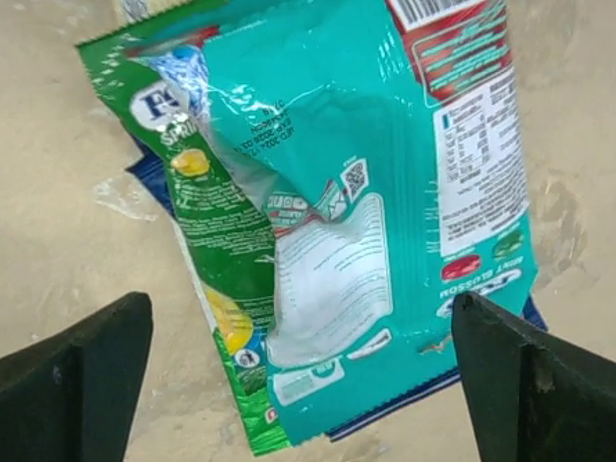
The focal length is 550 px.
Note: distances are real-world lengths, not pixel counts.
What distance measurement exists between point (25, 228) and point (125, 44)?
0.106m

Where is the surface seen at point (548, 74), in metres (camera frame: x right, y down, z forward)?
(0.137, -0.089, 0.310)

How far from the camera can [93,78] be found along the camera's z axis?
0.200 metres

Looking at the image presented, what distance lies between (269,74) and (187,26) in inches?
1.10

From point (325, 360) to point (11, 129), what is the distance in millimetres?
169

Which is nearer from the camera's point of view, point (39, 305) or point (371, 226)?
point (371, 226)

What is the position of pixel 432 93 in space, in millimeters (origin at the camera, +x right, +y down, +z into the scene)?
(39, -43, 173)

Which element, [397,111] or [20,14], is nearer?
[397,111]

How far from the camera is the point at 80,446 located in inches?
3.98

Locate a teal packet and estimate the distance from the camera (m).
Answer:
(386, 170), 0.179 m

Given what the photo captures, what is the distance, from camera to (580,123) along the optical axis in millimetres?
328

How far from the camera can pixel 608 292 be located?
1.247 feet

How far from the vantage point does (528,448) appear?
99 mm

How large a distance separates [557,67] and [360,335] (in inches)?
8.10

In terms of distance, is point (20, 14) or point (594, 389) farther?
point (20, 14)

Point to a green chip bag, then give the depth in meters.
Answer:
[206,217], 0.215 meters

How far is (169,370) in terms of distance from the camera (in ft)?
0.968

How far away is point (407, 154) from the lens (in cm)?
17.8

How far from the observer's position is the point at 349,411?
21.3 centimetres
